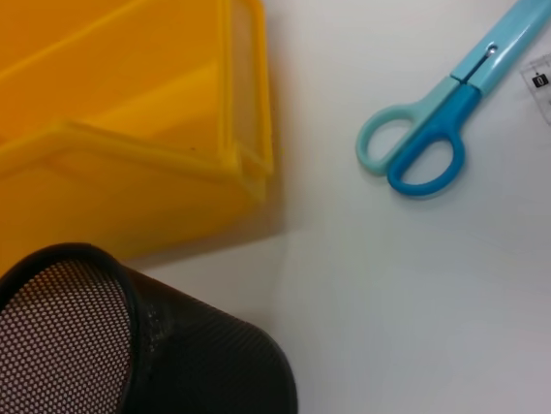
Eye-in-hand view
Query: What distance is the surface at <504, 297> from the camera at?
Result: Approximately 223mm.
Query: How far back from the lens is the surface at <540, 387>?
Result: It's roughly 205mm from the lens.
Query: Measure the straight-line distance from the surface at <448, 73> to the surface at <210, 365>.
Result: Somewhere around 172mm.
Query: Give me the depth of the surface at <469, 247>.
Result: Depth: 237mm.
